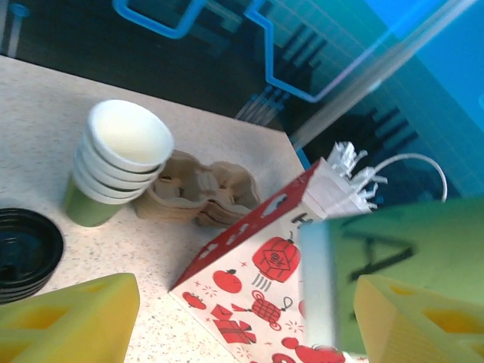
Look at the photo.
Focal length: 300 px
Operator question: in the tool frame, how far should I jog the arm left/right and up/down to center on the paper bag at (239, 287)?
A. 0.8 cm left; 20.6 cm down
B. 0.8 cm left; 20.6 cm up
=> A. 0.8 cm left; 20.6 cm down
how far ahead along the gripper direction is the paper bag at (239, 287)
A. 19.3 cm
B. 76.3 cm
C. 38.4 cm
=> A. 19.3 cm
